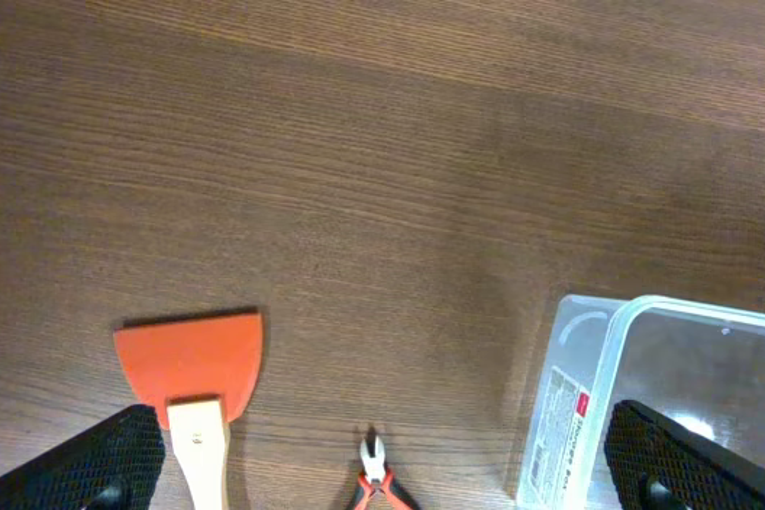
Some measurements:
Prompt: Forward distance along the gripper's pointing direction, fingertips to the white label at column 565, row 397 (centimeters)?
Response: About 14.5 centimeters, forward only.

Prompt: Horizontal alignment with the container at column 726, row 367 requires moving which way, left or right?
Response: Going by the photo, right.

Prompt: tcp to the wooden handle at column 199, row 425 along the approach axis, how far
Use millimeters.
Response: 159 millimeters forward.

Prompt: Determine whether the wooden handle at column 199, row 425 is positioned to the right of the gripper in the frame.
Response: No

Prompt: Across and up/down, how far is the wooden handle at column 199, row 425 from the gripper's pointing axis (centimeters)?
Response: It's 12.4 centimeters left and 16.1 centimeters down in the gripper's frame.

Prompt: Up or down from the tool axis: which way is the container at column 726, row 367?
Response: For pointing at the container at column 726, row 367, the required vertical shift in the gripper frame is down.

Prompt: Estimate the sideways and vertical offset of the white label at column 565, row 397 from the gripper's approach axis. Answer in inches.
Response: The in-plane displacement from the gripper axis to the white label at column 565, row 397 amounts to 4.2 inches right and 4.9 inches down.

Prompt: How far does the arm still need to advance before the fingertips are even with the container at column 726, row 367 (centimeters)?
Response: 20.5 centimeters.

